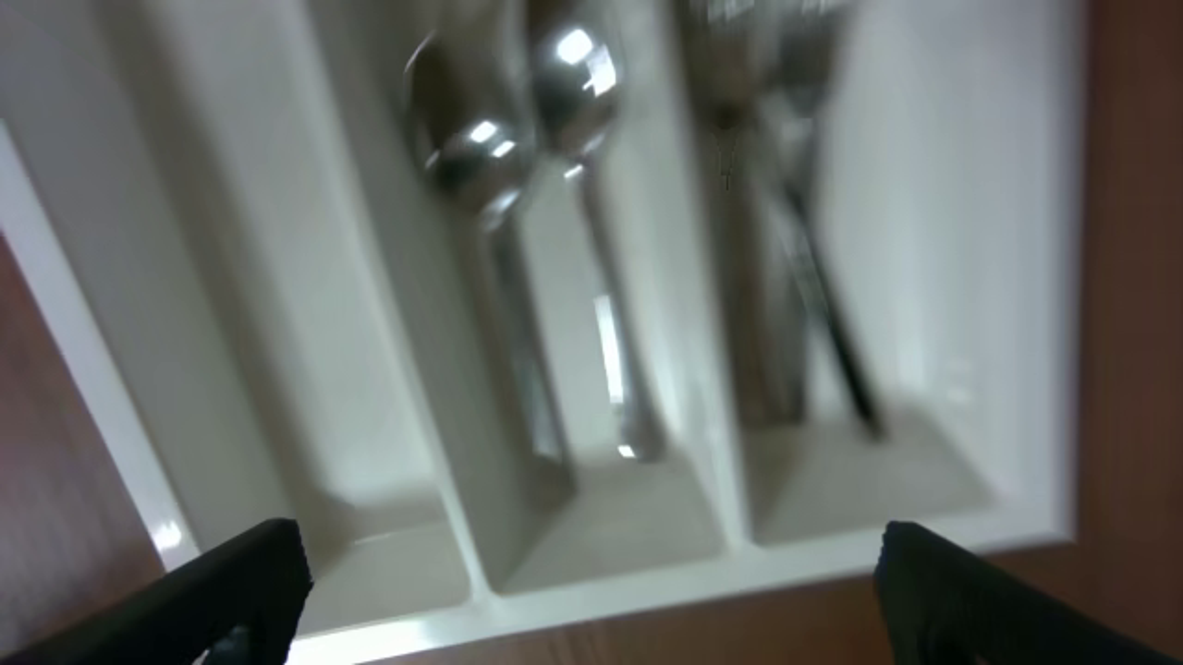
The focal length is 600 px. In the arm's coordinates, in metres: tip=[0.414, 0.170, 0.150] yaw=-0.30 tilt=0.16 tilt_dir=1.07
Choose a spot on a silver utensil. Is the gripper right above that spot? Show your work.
Silver utensil: at (577, 72)
Where the gripper would land: (576, 310)
Gap right in the image: about 0.000 m
Gap up in the image: about 0.093 m
Image right, in the arm's axes = (cos(yaw), sin(yaw)) = (cos(-0.30), sin(-0.30)) = (0.955, -0.296)
Image up, in the arm's axes = (-sin(yaw), cos(yaw)) = (0.296, 0.955)
Move = gap right * image right + gap up * image up = 0.000 * (0.955, -0.296) + 0.093 * (0.296, 0.955) = (0.028, 0.089) m
Target = tip + move = (0.414, 0.170) + (0.028, 0.089) = (0.442, 0.259) m
Length of the move = sqrt(0.028^2 + 0.089^2) = 0.093 m
Lined up (within 0.02 m)? 0.093 >= 0.02, so no
